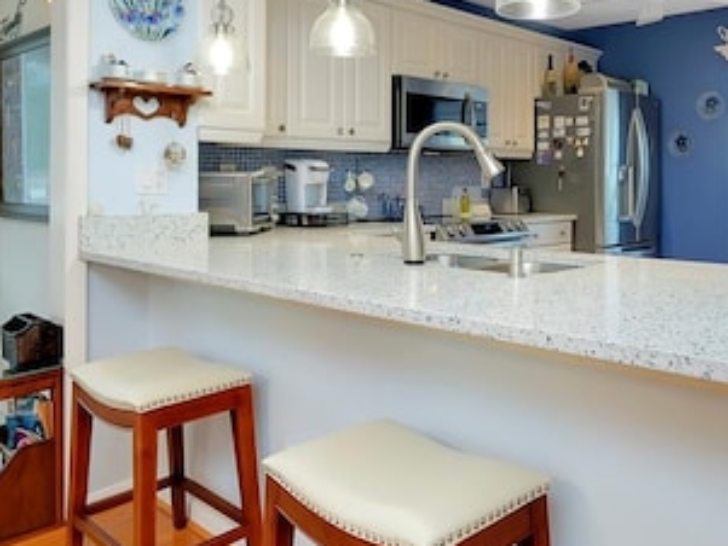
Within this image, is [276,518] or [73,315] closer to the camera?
[276,518]

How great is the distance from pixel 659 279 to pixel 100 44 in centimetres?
208

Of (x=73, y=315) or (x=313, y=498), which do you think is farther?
(x=73, y=315)

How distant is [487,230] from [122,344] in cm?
213

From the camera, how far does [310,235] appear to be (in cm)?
334

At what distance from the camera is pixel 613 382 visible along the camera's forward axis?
4.47ft

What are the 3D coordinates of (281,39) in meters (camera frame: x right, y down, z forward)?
(-0.39, -1.16, 3.43)

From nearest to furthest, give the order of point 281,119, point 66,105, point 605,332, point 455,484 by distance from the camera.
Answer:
point 605,332 → point 455,484 → point 66,105 → point 281,119

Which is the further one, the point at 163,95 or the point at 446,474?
the point at 163,95

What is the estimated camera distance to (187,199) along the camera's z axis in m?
2.91

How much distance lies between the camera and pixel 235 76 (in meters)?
3.07

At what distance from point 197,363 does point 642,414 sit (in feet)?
4.45

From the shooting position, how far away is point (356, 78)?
3.76 m

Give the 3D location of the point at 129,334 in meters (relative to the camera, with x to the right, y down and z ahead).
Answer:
(-0.85, 0.21, 2.81)

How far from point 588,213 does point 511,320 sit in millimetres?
3624

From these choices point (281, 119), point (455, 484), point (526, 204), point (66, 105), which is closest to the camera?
point (455, 484)

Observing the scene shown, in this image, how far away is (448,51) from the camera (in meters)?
4.22

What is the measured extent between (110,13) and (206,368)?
4.50 feet

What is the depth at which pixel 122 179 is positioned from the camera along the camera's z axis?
273 cm

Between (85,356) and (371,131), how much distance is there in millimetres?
1875

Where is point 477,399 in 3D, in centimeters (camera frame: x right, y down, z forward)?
(27, 29, 163)

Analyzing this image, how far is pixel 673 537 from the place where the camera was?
1.30 metres

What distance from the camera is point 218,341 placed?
244cm
